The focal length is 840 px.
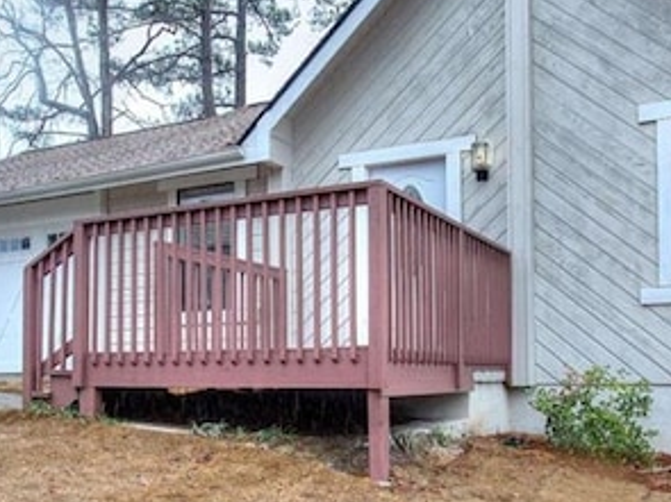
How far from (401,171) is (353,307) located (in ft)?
12.3

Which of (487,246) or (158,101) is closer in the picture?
(487,246)

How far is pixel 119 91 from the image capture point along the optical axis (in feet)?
67.6

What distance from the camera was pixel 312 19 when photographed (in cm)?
1937

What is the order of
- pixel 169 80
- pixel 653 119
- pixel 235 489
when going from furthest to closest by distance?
pixel 169 80
pixel 653 119
pixel 235 489

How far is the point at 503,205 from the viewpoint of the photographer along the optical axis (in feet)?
25.7

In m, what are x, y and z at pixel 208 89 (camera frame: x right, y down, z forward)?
(-2.89, -3.66, 19.06)

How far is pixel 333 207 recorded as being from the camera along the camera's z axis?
5.39 metres

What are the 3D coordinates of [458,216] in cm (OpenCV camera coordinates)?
(118, -32, 805)

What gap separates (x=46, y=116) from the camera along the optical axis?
21.1 meters

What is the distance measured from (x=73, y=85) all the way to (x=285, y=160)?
13.7 m

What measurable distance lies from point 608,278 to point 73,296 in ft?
14.9

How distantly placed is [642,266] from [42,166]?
9376 mm

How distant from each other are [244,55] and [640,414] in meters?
14.5

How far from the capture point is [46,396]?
22.4 ft

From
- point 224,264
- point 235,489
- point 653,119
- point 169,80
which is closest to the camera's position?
point 235,489

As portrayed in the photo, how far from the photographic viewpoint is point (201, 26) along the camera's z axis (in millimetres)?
19476

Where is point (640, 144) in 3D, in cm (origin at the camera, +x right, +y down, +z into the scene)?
(267, -93, 736)

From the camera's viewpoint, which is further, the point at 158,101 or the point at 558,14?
the point at 158,101

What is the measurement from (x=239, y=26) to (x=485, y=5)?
12.1m

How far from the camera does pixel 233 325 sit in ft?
18.7

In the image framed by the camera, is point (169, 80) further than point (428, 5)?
Yes

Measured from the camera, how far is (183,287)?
613 centimetres
